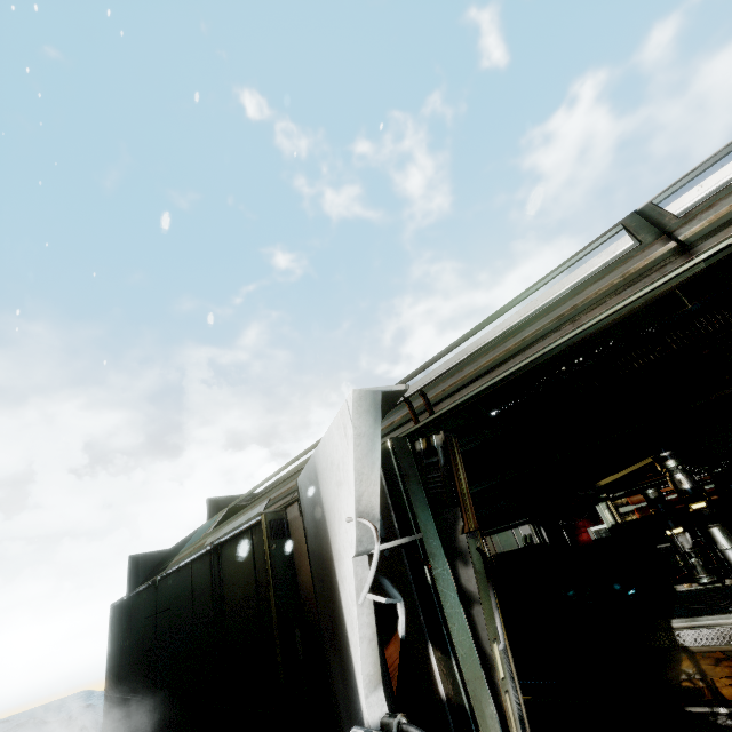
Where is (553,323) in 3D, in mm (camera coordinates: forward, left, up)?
(2188, -1118, 256)

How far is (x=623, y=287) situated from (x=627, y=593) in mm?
9742

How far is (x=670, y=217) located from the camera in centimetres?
205

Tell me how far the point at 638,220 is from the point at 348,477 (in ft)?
8.01

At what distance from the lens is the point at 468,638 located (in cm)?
202

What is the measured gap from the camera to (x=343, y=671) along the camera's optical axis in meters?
2.00

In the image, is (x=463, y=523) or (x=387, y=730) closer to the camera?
(x=387, y=730)

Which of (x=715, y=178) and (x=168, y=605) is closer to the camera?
(x=715, y=178)

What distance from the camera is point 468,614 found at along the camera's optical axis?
2137mm

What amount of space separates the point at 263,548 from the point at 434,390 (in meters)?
2.14

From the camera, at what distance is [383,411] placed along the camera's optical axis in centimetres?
199

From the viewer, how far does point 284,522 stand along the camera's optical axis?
3.59 meters

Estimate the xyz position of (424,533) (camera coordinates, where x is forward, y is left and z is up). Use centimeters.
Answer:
(223, -36, -102)

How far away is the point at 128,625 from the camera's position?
646 centimetres

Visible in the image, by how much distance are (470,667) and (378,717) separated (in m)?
0.55

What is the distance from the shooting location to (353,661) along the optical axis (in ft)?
6.06

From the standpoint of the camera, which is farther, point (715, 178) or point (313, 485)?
point (715, 178)

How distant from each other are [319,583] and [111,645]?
7880mm

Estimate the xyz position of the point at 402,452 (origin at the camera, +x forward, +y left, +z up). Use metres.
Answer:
(2.48, -0.24, -0.59)

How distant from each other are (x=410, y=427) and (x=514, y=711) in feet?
5.42

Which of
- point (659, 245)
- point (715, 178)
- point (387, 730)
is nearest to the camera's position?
point (387, 730)

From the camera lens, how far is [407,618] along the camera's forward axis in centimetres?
222

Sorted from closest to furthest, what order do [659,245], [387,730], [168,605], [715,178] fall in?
[387,730] < [659,245] < [715,178] < [168,605]
